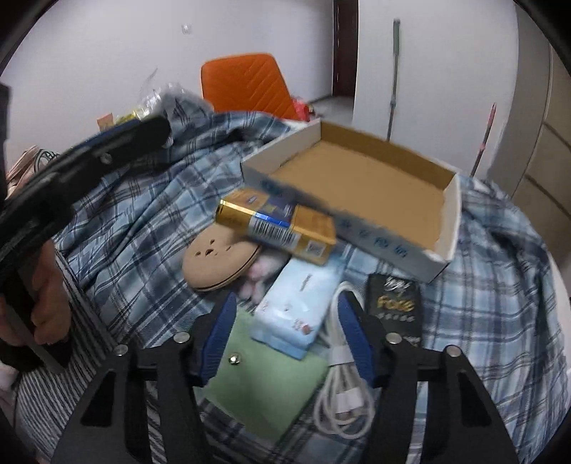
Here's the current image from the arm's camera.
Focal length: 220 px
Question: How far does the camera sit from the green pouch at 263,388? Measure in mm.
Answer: 120 mm

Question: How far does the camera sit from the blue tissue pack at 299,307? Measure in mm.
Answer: 137 mm

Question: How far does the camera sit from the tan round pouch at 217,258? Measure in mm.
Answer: 164 mm

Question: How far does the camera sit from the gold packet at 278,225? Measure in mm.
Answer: 147 mm

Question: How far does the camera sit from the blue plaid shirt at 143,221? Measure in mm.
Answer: 237 mm

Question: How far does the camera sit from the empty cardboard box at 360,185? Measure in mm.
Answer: 271 mm

